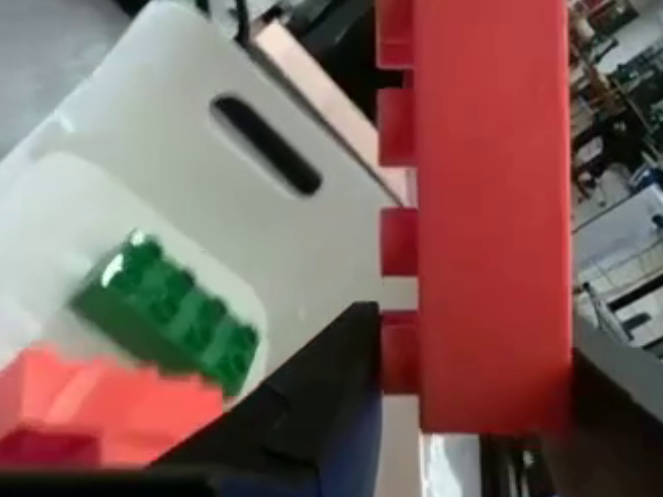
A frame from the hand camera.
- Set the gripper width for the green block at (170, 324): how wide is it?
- 0.033 m.
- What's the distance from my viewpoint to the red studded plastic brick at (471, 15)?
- 0.083 m.
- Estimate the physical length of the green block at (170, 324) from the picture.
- 0.065 m.
